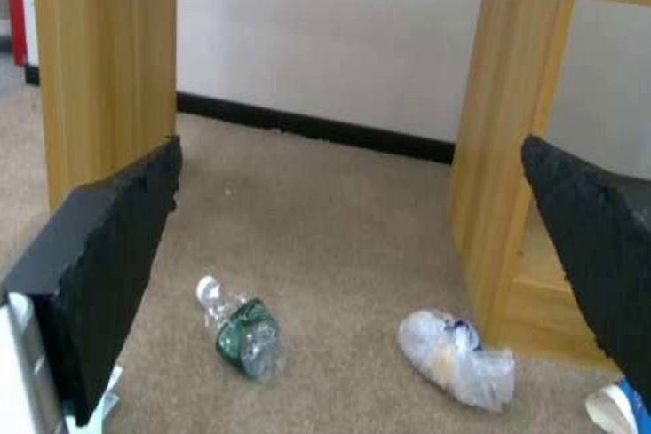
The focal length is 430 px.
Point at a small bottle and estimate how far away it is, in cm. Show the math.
Position in the image: (240, 322)
Edges: (204, 276), (274, 374)
Apparent size = sqrt((274 - 204)^2 + (374 - 276)^2) = 120 px
Physical size ≈ 15.4 cm
Depth = focal length * physical size / apparent size = 430 * 15.4 / 120 = 55.2 cm
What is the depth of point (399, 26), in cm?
113.3
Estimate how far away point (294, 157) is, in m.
1.100
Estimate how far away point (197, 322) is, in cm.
60.2
